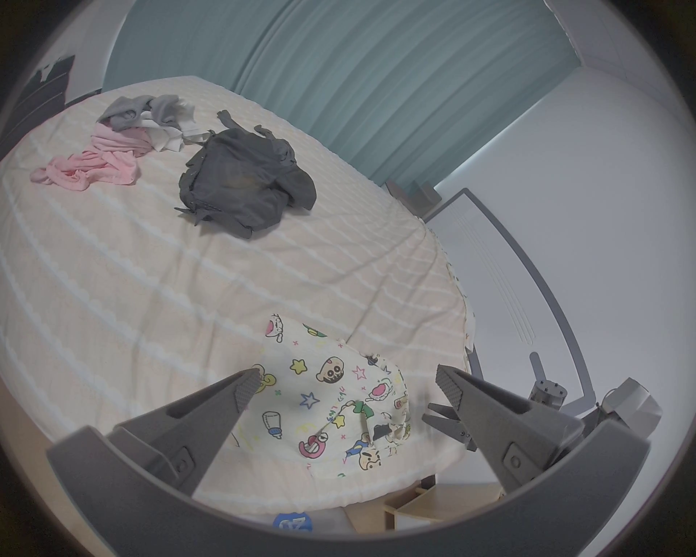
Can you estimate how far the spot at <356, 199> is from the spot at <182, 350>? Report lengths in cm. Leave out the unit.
81.8
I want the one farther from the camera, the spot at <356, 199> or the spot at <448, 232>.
spot at <448, 232>
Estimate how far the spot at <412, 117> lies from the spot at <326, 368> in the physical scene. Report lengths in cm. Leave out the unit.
161.9
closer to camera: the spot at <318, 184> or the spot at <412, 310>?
spot at <412, 310>
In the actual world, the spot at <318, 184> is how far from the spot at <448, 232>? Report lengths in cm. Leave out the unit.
96.3
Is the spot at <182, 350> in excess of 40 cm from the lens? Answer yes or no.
no
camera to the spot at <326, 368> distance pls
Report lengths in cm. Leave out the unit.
26.4
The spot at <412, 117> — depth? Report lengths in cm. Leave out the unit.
106.5
